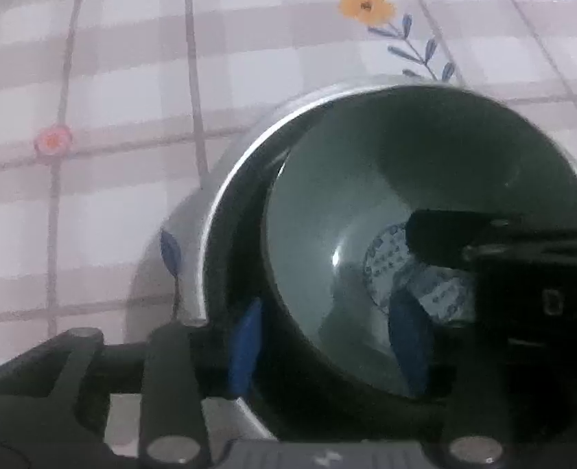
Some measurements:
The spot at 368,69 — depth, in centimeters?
26.5
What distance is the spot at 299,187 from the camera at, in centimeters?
15.7
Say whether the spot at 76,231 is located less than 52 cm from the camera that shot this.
yep
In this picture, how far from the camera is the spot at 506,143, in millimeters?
161
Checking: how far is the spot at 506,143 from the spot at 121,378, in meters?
0.140
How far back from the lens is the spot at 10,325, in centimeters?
19.7
